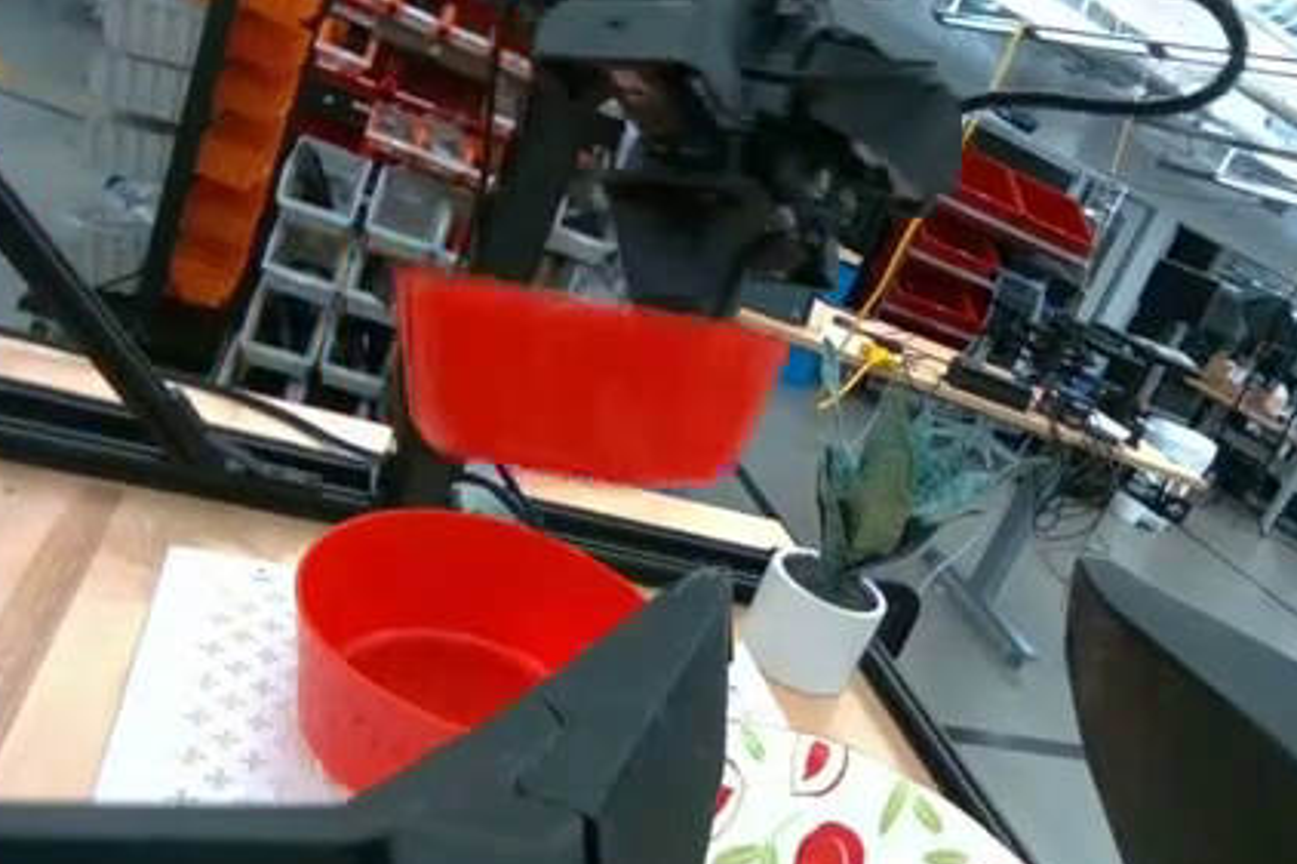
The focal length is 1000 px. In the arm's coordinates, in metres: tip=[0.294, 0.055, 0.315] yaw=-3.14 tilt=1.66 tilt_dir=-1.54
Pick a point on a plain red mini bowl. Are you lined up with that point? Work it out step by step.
Plain red mini bowl: pixel (453, 607)
Spot straight below the gripper: below the picture
Gap right in the picture ≈ -0.086 m
Gap up in the picture ≈ 0.220 m
Picture right, in the arm's axes = (cos(yaw), sin(yaw)) = (cos(-3.14), sin(-3.14)) = (-1.000, -0.002)
Picture up, in the arm's axes = (-sin(yaw), cos(yaw)) = (0.002, -1.000)
Move = gap right × picture right + gap up × picture up = -0.086 × (-1.000, -0.002) + 0.220 × (0.002, -1.000) = (0.086, -0.220) m
Target = tip + move = (0.294, 0.055) + (0.086, -0.220) = (0.380, -0.165) m
Length of the move = √(0.086² + (-0.220)²) = 0.236 m
Lined up (within 0.02 m)? 0.236 ≥ 0.02, so no
